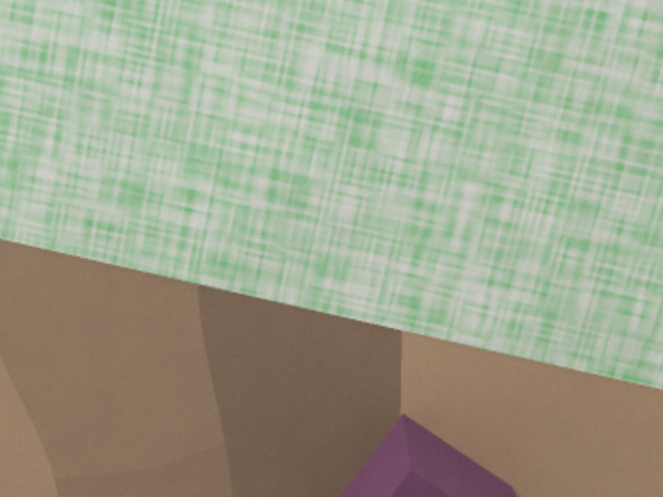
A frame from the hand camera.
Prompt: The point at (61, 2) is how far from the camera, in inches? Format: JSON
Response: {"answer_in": 8.3}

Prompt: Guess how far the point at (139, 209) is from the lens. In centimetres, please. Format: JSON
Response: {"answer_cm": 21.8}

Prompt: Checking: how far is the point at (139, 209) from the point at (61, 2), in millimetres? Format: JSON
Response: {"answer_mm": 51}

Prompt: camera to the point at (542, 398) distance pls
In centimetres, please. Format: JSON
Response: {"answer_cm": 22.4}

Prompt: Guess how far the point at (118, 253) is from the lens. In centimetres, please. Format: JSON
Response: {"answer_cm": 22.0}

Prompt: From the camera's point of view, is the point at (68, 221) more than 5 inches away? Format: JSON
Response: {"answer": true}

